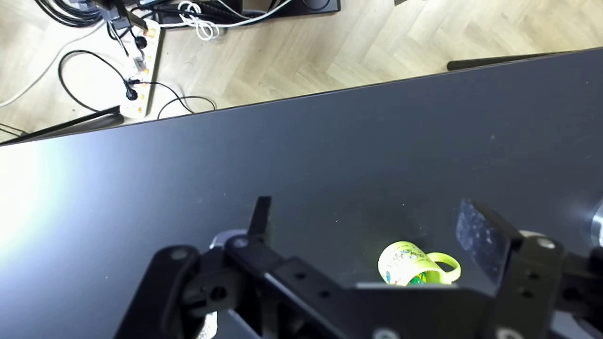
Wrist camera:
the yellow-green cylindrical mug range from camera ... 0.567 m
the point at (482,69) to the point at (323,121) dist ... 0.277 m
